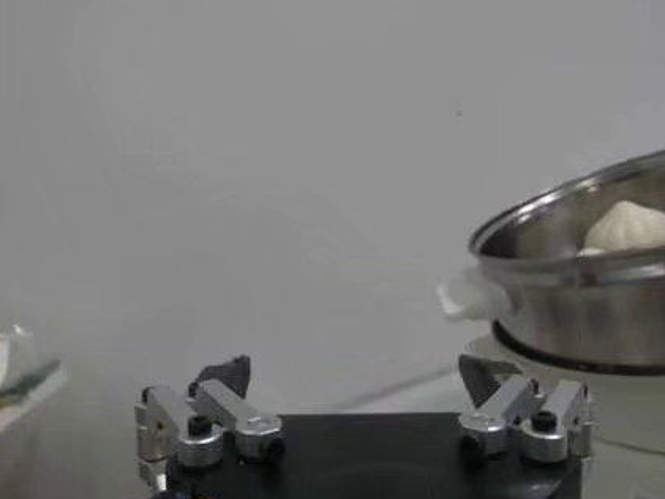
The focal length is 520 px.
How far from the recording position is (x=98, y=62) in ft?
2.143

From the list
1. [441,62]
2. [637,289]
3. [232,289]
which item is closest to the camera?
[637,289]

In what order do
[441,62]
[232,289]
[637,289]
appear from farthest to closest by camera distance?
[232,289], [441,62], [637,289]

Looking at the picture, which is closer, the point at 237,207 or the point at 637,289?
the point at 637,289

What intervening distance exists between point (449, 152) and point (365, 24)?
0.633 feet

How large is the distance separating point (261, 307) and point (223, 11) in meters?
0.385

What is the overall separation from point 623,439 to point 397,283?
40.2cm

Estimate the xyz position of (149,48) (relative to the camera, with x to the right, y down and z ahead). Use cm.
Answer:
(-23.3, -25.5, 65.1)

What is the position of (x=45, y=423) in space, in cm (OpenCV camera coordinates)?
(-41.3, 25.0, 74.0)

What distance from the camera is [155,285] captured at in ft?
2.311

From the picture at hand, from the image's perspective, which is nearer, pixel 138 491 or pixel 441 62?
pixel 441 62

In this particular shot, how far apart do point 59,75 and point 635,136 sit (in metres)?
0.748

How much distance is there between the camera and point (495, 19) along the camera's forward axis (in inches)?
25.37

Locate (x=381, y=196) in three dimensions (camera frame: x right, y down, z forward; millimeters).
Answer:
(64, -70, 684)

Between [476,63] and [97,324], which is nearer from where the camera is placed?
[476,63]

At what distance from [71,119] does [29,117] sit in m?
0.056

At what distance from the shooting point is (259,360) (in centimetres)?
72.7

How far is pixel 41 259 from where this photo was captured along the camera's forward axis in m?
0.694

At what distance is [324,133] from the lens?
2.196 feet

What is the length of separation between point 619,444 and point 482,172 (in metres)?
0.417

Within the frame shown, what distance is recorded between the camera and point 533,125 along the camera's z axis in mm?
667

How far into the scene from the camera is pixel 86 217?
26.98 inches

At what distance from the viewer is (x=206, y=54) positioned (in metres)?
0.653
